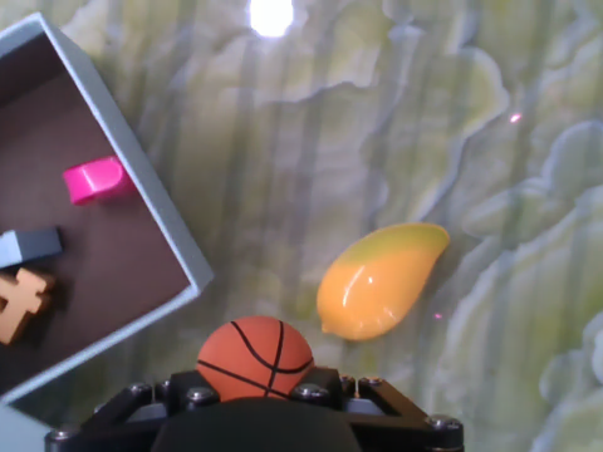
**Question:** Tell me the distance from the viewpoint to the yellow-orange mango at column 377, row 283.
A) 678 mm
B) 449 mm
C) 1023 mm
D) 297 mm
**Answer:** D

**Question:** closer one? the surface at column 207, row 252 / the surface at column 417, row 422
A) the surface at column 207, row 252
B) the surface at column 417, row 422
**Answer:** B

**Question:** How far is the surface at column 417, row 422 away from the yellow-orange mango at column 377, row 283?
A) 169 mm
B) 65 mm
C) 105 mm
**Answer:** A

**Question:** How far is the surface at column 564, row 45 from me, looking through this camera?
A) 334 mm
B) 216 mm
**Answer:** A

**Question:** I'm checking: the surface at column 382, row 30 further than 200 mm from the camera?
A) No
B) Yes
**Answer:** B

